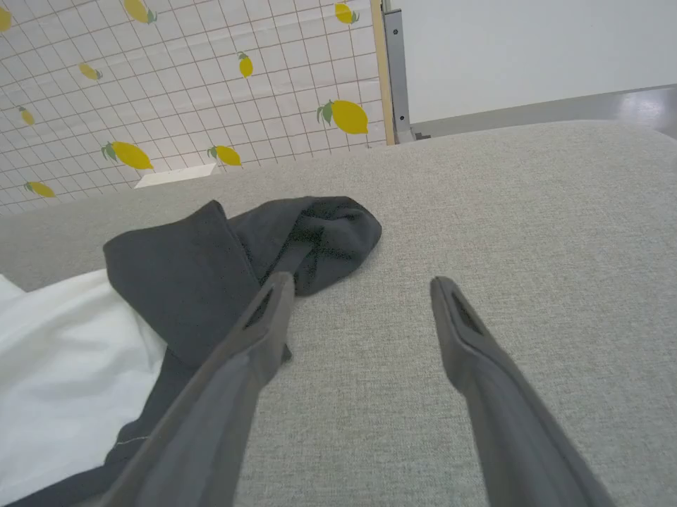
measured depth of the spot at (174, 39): 72.7 cm
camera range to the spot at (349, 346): 20.3 cm
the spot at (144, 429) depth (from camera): 18.5 cm
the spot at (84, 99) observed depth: 82.2 cm
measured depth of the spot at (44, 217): 40.7 cm
